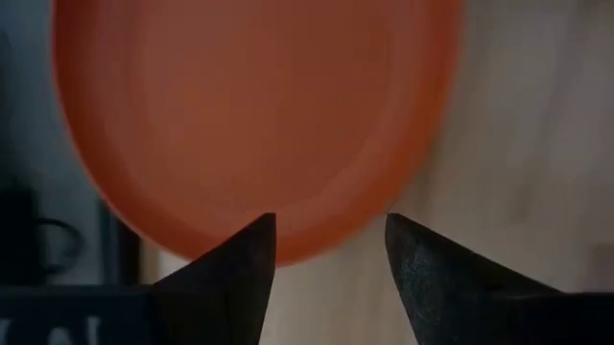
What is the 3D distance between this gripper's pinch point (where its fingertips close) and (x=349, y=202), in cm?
3.7

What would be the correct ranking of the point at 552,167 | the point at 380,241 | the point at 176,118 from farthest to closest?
the point at 176,118, the point at 380,241, the point at 552,167

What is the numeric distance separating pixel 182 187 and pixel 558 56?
17.8 cm

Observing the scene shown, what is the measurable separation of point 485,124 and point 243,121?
0.362 feet

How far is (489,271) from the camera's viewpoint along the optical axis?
0.210ft

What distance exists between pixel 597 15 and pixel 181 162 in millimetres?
188

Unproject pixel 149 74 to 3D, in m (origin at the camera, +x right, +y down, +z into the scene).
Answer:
(-0.087, -0.055, 0.167)

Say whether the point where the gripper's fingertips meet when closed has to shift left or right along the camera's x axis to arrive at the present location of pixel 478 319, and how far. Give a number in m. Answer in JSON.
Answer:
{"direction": "right", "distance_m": 0.022}

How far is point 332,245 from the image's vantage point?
144 mm

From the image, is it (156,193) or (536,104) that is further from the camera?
(156,193)

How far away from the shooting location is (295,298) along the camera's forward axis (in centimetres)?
16.2

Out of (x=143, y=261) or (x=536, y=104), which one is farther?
(x=143, y=261)

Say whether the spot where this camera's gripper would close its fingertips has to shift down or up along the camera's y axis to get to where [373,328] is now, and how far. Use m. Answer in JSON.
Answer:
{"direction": "down", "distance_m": 0.054}

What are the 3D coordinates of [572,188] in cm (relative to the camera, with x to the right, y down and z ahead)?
(9.8, 0.5, 11.4)

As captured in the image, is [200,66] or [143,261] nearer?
[200,66]

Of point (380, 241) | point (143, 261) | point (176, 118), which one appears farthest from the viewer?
point (143, 261)

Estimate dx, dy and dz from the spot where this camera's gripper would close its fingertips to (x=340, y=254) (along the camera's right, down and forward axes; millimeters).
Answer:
(5, 19, 41)

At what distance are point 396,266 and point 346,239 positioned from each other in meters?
0.047

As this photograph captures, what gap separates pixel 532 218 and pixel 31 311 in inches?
5.74

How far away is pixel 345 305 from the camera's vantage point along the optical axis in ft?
0.496

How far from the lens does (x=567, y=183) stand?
0.115m

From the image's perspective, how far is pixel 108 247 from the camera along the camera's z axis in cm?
18.8

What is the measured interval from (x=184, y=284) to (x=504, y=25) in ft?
0.469

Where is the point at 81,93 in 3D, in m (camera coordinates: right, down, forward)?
(-0.123, -0.044, 0.165)

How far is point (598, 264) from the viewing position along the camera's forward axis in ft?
0.370

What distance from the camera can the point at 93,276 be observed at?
0.196 meters

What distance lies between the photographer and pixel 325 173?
0.149m
